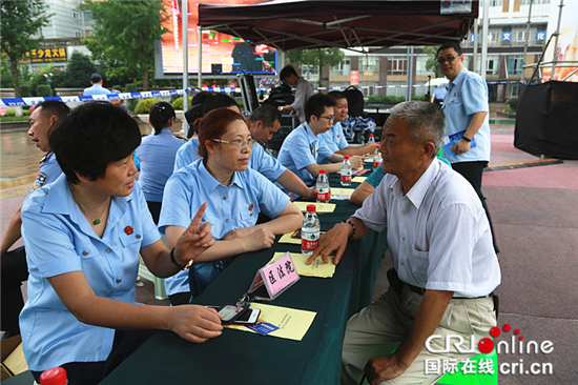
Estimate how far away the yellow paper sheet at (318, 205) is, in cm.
258.6
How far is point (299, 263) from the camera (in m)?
1.670
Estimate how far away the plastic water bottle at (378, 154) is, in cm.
409.6
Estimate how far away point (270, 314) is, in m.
1.245
